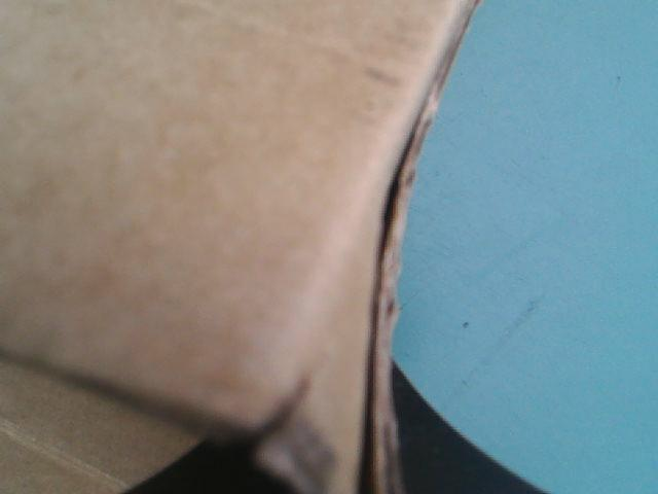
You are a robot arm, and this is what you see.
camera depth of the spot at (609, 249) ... 29.9 cm
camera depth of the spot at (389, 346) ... 28.2 cm
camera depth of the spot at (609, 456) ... 28.6 cm
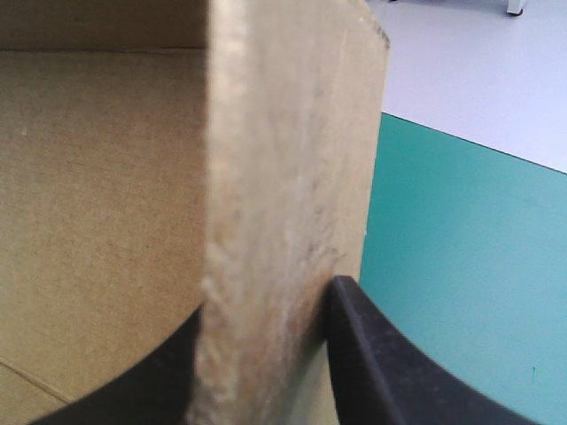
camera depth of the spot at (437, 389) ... 7.0 cm
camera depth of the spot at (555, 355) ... 39.4 cm
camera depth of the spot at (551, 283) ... 43.1 cm
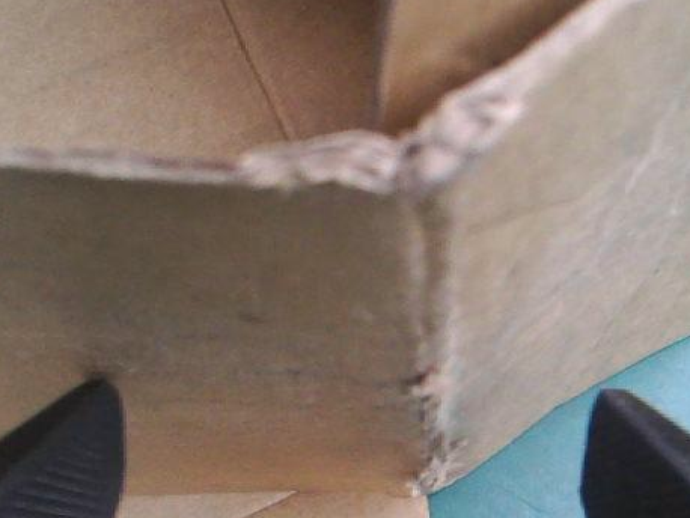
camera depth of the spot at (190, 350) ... 11.0 cm
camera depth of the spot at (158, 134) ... 26.8 cm
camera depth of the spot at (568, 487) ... 21.3 cm
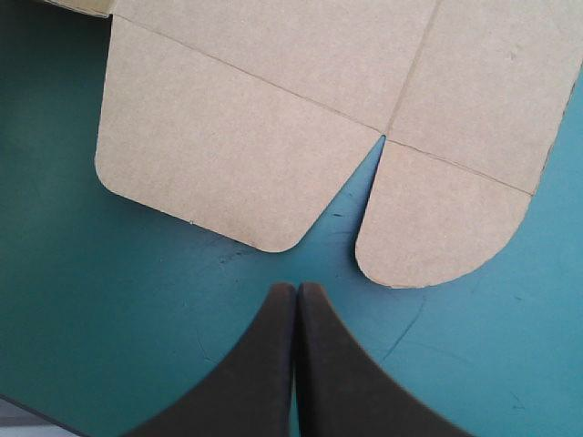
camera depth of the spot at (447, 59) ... 28.7 cm
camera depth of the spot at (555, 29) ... 29.1 cm
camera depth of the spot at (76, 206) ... 29.0 cm
